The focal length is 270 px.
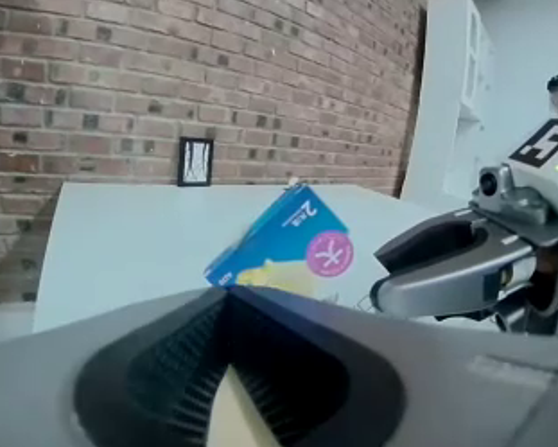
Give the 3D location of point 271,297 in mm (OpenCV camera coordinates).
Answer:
(-2, 30, 114)

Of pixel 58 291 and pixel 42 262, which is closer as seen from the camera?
pixel 58 291

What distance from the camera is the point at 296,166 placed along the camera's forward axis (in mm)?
1112

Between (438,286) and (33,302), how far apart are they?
0.984 metres

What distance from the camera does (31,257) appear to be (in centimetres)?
59.2

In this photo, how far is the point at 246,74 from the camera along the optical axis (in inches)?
31.45

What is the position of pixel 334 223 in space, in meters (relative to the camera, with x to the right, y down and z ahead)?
(0.035, 0.000, 0.178)

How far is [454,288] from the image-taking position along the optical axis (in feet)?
0.527

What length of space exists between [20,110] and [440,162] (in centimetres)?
189.7

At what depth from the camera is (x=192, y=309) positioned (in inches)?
4.18

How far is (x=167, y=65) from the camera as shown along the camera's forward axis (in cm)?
62.7

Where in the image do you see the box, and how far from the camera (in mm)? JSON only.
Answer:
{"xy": [284, 243], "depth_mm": 179}

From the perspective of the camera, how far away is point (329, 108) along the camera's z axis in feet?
3.655

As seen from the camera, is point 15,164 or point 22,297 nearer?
point 15,164

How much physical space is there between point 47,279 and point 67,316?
8.0 centimetres

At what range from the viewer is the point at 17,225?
53.5 cm

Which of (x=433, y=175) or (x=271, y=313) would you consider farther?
(x=433, y=175)

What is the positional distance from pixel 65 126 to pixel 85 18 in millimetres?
291
